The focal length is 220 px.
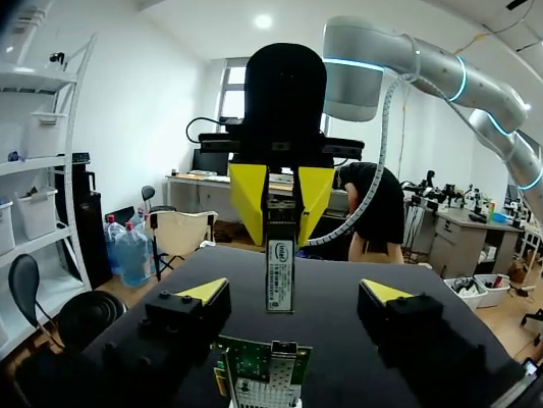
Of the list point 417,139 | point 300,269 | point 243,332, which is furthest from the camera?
point 417,139

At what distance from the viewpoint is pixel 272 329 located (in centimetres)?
30.2

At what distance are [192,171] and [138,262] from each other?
1883mm

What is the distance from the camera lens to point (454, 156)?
2.33 metres

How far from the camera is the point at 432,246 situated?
1604 millimetres

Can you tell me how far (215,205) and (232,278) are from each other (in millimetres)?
2808

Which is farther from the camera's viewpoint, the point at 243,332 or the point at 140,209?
the point at 140,209

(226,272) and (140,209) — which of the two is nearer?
(226,272)

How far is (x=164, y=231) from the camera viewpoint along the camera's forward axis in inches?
48.53

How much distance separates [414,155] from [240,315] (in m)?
3.17

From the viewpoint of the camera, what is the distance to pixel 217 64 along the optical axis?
2908mm

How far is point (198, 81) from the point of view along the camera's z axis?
2793mm

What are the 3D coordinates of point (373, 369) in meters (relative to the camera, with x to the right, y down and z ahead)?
(0.134, 0.232, 0.206)

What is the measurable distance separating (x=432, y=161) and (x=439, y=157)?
154 mm

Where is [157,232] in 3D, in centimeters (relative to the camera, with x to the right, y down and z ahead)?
(-72.9, 17.6, 121.9)

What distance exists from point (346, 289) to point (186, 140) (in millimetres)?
3112

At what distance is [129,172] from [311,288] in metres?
2.32

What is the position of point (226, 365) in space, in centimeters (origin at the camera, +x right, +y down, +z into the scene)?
(-3.4, 10.9, 11.3)

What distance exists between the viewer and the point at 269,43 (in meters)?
2.24

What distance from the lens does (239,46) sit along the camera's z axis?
7.775ft

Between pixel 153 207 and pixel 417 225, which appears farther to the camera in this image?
pixel 153 207

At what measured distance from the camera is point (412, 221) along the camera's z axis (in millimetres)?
2061

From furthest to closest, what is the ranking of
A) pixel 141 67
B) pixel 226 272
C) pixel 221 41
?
pixel 221 41, pixel 141 67, pixel 226 272
